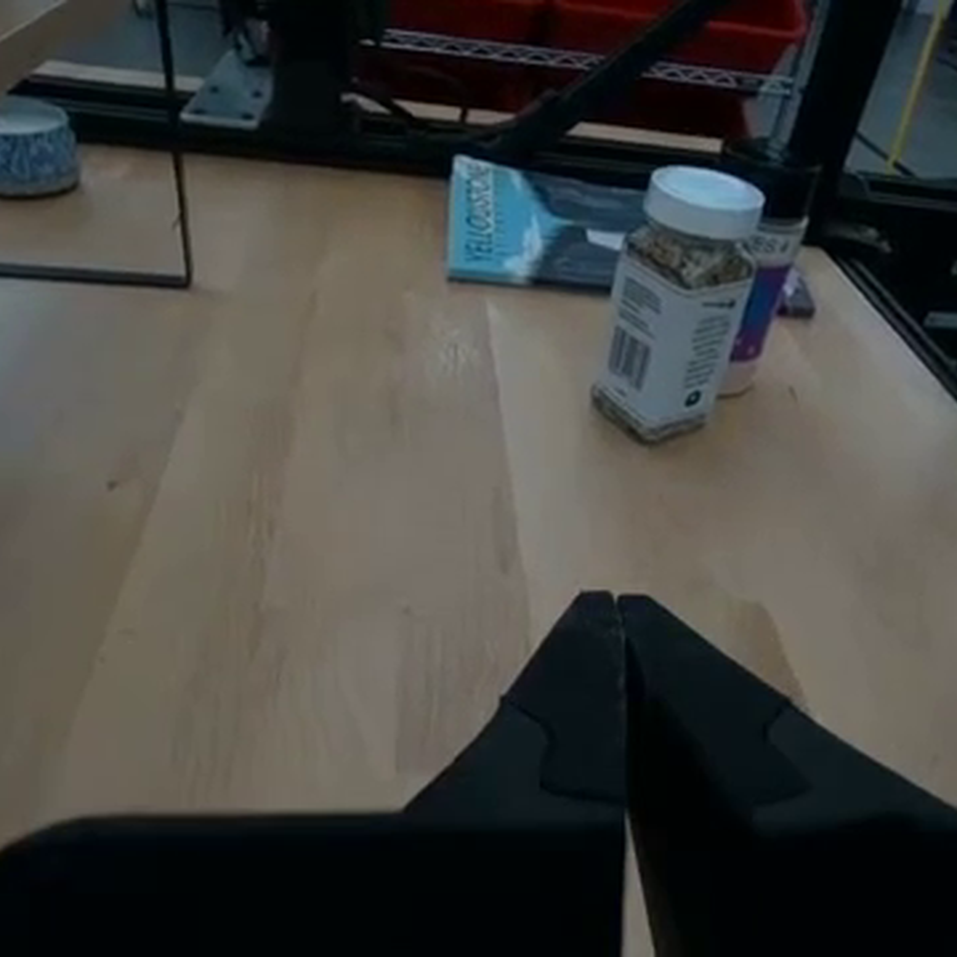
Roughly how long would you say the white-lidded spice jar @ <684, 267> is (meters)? 0.111 meters.
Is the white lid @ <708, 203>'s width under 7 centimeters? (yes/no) Yes.
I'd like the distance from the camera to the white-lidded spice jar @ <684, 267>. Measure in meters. 0.332 meters.
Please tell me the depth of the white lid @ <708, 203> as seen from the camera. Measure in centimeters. 32.0 centimeters.
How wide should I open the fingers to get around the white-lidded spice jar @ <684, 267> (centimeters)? 5.2 centimeters.
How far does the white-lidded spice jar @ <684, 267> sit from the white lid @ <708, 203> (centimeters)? 2.5 centimeters.
